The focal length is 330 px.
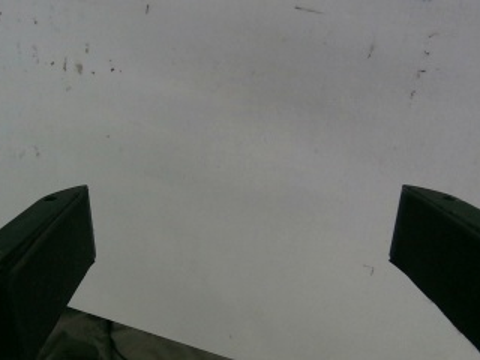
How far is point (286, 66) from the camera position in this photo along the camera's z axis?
184 millimetres

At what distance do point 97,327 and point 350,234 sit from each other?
235 millimetres

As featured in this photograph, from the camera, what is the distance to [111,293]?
0.239m

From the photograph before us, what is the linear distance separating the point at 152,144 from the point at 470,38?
0.590 feet

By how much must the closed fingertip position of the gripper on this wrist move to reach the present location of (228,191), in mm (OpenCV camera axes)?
(-6, -1, 95)

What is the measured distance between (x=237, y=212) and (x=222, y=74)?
3.36 inches

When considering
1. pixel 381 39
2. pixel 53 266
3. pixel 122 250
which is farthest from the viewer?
pixel 122 250

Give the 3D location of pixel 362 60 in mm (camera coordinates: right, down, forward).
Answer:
(65, -64, 180)

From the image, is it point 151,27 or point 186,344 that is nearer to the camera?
point 151,27

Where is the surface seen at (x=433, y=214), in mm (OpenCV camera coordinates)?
(48, 8, 86)

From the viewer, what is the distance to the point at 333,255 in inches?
8.30

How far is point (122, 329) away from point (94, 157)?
0.148 metres

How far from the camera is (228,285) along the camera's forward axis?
22.5 cm

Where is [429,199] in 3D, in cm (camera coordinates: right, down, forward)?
(4.8, 0.5, 8.8)

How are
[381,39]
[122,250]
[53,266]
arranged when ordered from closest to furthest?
[53,266] → [381,39] → [122,250]

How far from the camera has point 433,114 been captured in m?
0.183

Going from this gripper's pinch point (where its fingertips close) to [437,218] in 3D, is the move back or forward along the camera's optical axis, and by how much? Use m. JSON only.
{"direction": "back", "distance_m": 0.028}

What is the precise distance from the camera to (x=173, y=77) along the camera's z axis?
192 mm

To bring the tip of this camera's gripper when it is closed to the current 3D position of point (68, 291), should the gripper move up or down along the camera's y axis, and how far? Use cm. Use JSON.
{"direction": "down", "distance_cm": 2.0}

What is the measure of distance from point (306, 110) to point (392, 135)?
4.9 cm

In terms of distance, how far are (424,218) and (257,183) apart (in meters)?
0.121

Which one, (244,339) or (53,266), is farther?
(244,339)

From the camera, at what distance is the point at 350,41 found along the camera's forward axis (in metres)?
0.178

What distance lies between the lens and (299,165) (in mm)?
198

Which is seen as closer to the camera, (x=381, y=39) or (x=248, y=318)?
(x=381, y=39)

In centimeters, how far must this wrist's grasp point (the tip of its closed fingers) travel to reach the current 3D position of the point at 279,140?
9.2

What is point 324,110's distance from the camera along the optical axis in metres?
0.188
